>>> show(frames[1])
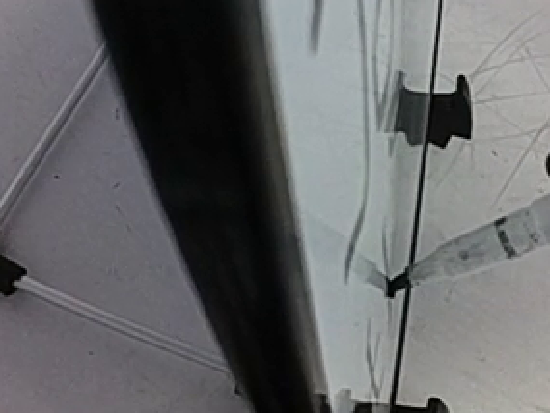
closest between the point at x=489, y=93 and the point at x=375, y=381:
the point at x=375, y=381
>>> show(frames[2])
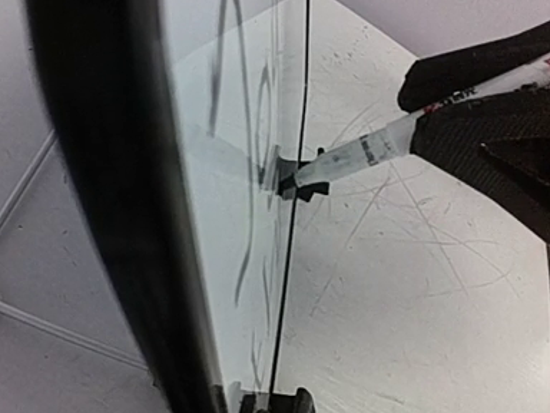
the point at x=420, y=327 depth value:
30.7 cm
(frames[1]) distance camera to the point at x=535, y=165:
34.1 cm
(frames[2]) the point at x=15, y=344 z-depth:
18.3 cm
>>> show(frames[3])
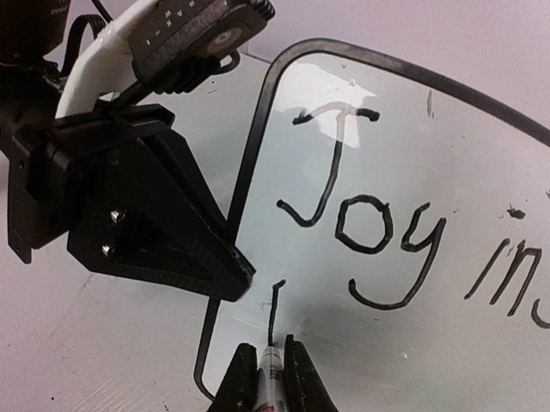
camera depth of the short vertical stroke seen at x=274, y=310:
12.5 cm
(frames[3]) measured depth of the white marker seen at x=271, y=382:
7.0 cm
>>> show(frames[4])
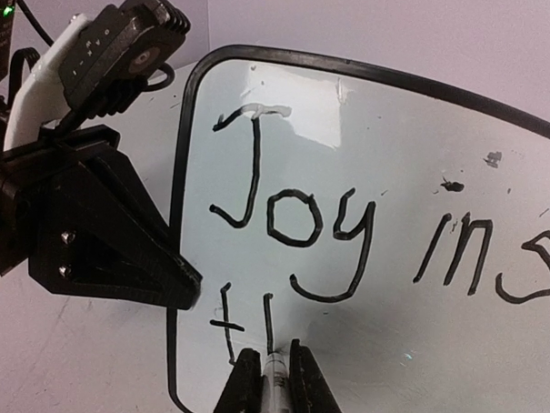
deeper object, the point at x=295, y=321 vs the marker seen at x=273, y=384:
the point at x=295, y=321
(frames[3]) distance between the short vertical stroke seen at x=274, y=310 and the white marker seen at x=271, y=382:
5.6 cm
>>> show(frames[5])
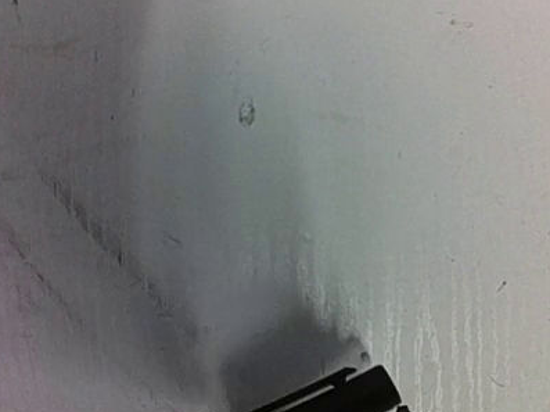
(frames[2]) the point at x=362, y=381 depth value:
26.1 cm
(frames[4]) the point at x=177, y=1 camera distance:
56.4 cm
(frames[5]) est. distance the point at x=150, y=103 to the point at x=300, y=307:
5.8 cm
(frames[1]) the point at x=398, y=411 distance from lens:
20.9 cm
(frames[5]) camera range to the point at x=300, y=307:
10.9 cm
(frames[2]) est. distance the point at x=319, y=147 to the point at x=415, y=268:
11.8 cm
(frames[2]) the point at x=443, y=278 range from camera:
35.1 cm
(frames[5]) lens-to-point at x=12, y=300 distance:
9.6 cm
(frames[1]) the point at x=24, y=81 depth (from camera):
25.3 cm
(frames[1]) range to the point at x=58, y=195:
23.3 cm
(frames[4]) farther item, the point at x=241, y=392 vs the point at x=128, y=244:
the point at x=128, y=244
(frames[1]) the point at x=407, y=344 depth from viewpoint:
25.1 cm
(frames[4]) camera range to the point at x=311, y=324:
12.1 cm
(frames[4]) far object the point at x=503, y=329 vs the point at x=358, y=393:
the point at x=358, y=393
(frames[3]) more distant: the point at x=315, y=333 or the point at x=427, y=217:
the point at x=315, y=333
